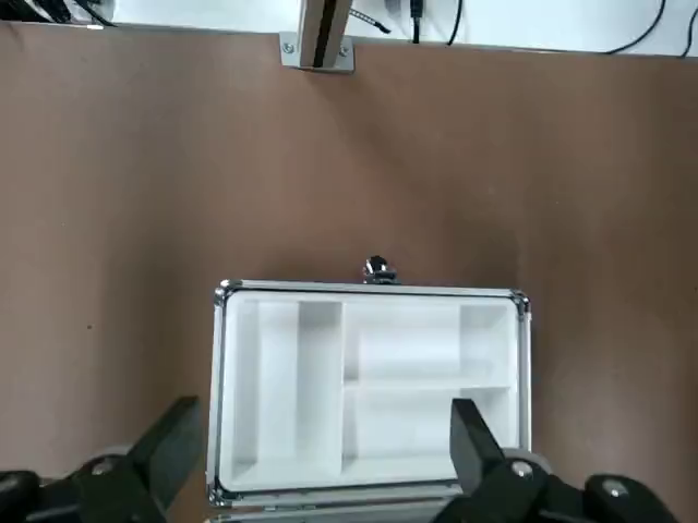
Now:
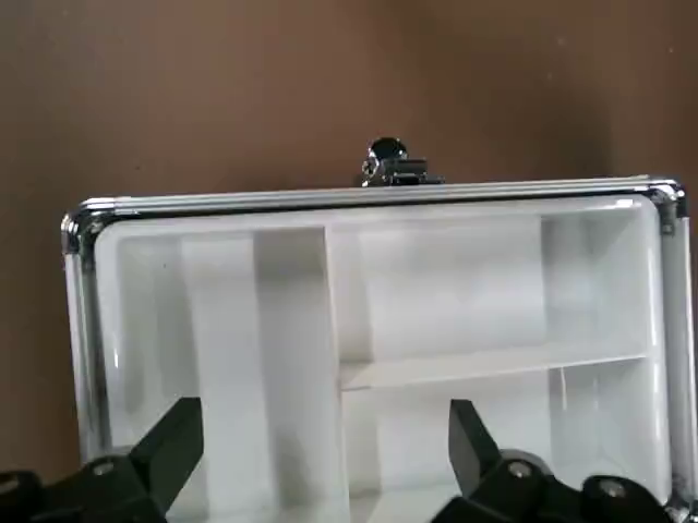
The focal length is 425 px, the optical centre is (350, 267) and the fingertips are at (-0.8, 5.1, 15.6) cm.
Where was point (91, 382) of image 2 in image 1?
[218, 378]
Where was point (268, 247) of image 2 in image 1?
[307, 309]
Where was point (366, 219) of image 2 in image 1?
[364, 300]
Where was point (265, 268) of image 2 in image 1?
[304, 320]
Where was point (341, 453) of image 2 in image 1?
[336, 431]
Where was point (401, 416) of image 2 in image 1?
[373, 413]
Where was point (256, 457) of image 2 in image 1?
[287, 428]
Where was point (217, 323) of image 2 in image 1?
[274, 348]
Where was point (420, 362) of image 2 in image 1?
[386, 381]
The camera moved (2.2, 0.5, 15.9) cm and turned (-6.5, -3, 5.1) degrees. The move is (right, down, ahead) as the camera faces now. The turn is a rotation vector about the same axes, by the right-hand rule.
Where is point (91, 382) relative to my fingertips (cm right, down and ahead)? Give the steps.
In image 1: (218, 378)
Lens distortion: small
Corrected for the turn = (218, 378) rotated by (6.5, 3, -5.1) degrees = (253, 336)
Disparity in x = 253 - 91 = 162 px
Pixels from centre = 253 - 350 = -97 px
Depth = (focal length * move right - pixels from centre * move ahead) / disparity = (425 * 2.2 - (-97) * 15.9) / 162 = (935 - (-1542.3)) / 162 = 2477.3 / 162 = 15.3 cm
Right of the camera: about -9.5 cm
Down from the camera: about 4.2 cm
From the fingertips = (right, down, depth) - fingertips = (-9.5, 4.2, 15.3) - (-0.8, 5.1, 15.6) = (-8.7, -0.9, -0.3) cm
Is that point where the fingertips would close? no
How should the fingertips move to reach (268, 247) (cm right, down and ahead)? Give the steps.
In image 1: (307, 309)
Lens distortion: small
Corrected for the turn = (307, 309) rotated by (6.5, 3, -5.1) degrees = (331, 263)
Disparity in x = 331 - 268 = 63 px
Pixels from centre = 331 - 350 = -19 px
Depth = (focal length * move right - pixels from centre * move ahead) / disparity = (425 * 2.2 - (-19) * 15.9) / 63 = (935 - (-302.1)) / 63 = 1237.1 / 63 = 19.6 cm
Right of the camera = (x - centre x) * depth / focal length = (268 - 350) * 19.6 / 425 = -3.8 cm
Down from the camera = (y - centre y) * depth / focal length = (247 - 267) * 19.6 / 425 = -0.9 cm
From the fingertips = (right, down, depth) - fingertips = (-3.8, -0.9, 19.6) - (-0.8, 5.1, 15.6) = (-3.0, -6.0, 4.0) cm
Is that point where the fingertips would close? no
